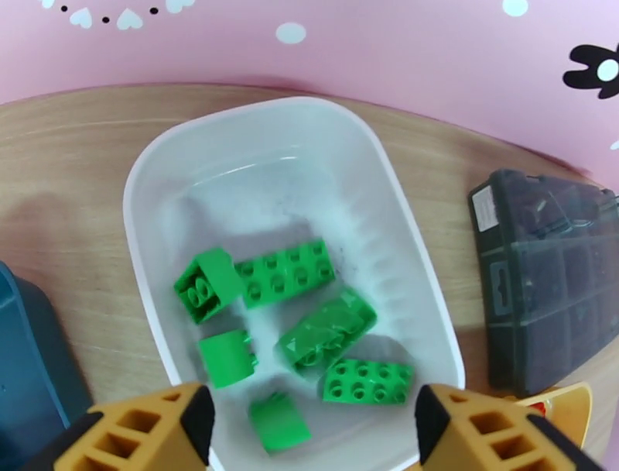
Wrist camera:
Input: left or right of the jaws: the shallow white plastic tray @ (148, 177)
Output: left
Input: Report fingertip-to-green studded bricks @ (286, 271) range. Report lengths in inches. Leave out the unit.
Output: 5.0
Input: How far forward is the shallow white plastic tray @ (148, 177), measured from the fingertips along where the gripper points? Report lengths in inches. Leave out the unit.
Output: 4.5
